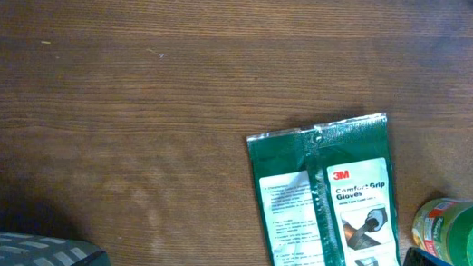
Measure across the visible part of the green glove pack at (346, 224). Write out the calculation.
Real size ≈ 13.5 cm
Opposite edges: (265, 234), (396, 219)
Apparent size = sqrt((396 - 265)^2 + (234 - 219)^2) = 132 px
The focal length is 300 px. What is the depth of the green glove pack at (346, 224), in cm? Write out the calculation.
Distance = focal length * real size / apparent size = 300 * 13.5 / 132 = 30.7 cm
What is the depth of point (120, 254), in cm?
31.1
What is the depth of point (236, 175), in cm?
31.4
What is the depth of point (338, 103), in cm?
31.7
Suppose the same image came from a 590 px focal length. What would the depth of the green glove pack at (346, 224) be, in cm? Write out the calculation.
Distance = focal length * real size / apparent size = 590 * 13.5 / 132 = 60.3 cm
